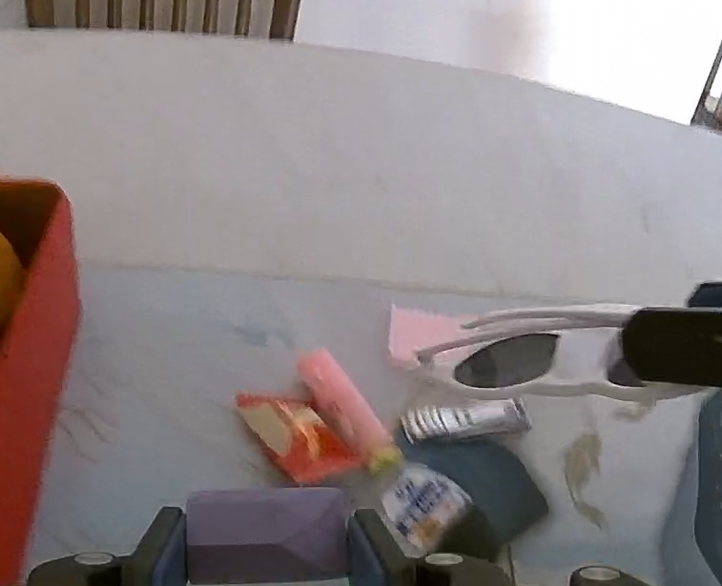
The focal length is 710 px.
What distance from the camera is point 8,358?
200mm

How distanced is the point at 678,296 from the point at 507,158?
152 mm

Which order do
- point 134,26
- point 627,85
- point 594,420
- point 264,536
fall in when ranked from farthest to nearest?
point 627,85, point 134,26, point 594,420, point 264,536

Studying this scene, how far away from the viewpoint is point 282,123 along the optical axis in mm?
463

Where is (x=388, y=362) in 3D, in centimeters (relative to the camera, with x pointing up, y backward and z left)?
(-3.1, -31.8, -1.2)

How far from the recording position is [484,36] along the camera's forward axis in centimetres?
123.6

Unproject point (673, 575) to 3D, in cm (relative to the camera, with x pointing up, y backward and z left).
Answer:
(-11.1, -25.6, -13.2)

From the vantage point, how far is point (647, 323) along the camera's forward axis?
165 mm

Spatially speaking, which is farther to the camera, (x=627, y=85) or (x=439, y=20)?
(x=627, y=85)

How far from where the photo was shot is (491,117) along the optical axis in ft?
1.730

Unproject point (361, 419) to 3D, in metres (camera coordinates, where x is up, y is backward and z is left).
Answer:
(-0.048, -0.271, 0.000)

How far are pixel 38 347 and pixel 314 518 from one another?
0.475ft

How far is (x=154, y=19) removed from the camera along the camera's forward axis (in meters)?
1.084

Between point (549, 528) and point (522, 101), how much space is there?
39.5cm

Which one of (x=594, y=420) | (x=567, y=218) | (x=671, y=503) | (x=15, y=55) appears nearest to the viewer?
(x=671, y=503)

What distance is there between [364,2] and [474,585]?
1.210 metres

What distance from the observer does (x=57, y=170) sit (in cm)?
38.5

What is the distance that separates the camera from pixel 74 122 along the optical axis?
0.429 metres

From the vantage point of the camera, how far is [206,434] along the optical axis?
26.9 centimetres

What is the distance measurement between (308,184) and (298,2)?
74.8 centimetres

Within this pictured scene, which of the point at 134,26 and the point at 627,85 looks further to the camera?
the point at 627,85

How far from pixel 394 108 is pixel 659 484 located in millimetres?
325
